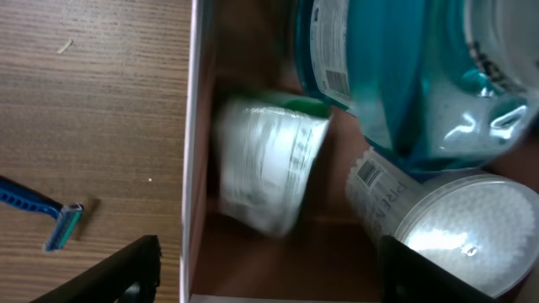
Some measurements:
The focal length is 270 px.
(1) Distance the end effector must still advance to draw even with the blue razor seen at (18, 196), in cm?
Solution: 8
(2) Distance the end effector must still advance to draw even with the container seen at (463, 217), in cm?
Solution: 3
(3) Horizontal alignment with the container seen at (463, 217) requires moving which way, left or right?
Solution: right
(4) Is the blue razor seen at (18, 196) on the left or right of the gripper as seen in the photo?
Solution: left
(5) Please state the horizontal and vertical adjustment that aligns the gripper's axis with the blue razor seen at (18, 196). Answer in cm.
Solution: 17 left, 4 down
